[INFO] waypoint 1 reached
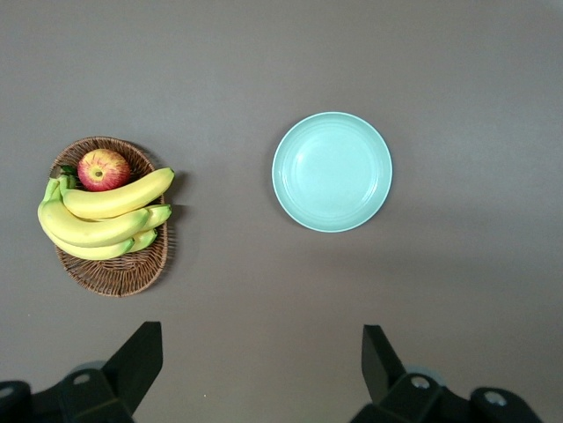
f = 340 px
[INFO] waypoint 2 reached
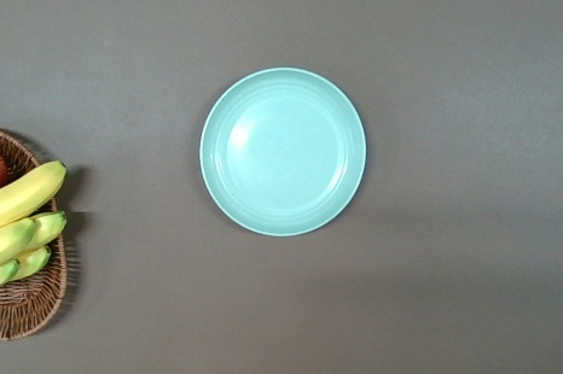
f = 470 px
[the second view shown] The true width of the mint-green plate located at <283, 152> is one hundred ninety-nine millimetres.
